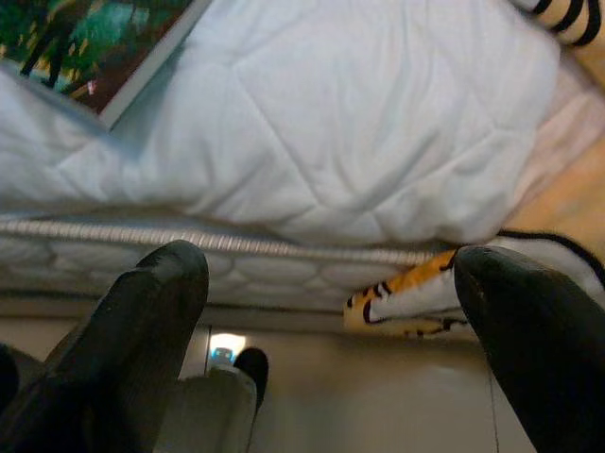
Which one is more in the foreground, the spot at (561, 101) or the spot at (93, 60)? Use a full sentence.
Answer:
Of the two, the spot at (561, 101) and the spot at (93, 60), the one nearest the camera is the spot at (93, 60).
Identify the one closer to the camera: the spot at (475, 189) or the spot at (575, 416). Use a full sentence.
Answer:
Looking at the spot at (475, 189) and the spot at (575, 416), what sits nearer the lens is the spot at (575, 416).
Range to the spot at (503, 364)? Use a full sentence.
Answer:
In camera coordinates, the spot at (503, 364) has a depth of 8.3 centimeters.
In this picture, how far from the camera is the spot at (101, 53)? Use a full sentence.
Answer:
The camera is separated from the spot at (101, 53) by 18.5 centimeters.
